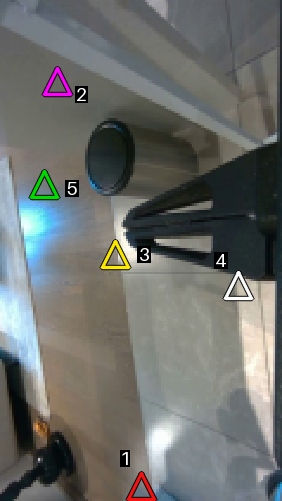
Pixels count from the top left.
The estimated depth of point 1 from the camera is 1239 mm.
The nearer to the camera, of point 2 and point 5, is point 2.
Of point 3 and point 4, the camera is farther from point 3.
